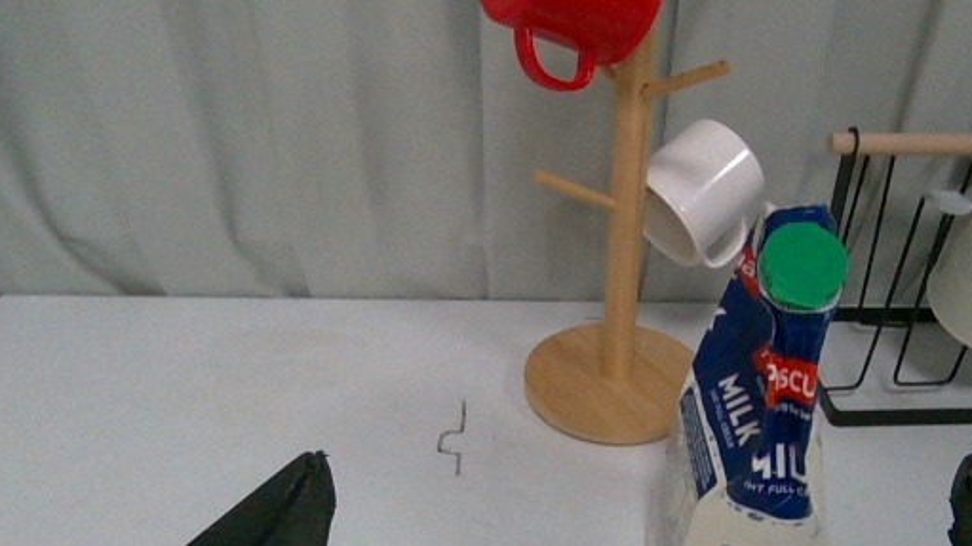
[request] How far off is the cup @ x=704, y=175 from the hand's fingertips? Give it in cm. Round it.
[reply] I estimate 38 cm.
